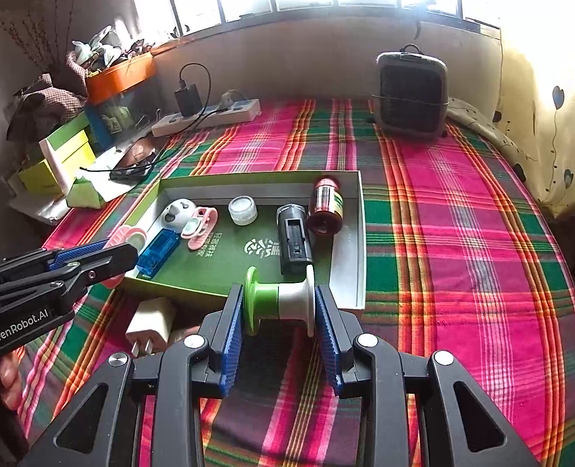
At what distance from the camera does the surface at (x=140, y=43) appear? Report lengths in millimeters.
The surface at (x=140, y=43) sits about 470 mm away.

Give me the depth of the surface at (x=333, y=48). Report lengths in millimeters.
450 mm from the camera.

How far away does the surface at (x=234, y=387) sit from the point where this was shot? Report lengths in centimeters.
The depth is 15.4 cm.

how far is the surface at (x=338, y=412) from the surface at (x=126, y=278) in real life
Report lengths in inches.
About 7.6 in, straight-line.

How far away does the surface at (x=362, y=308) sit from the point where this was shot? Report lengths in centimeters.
Somewhere near 14.7 cm.

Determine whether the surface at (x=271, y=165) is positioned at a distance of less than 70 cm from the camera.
Yes.

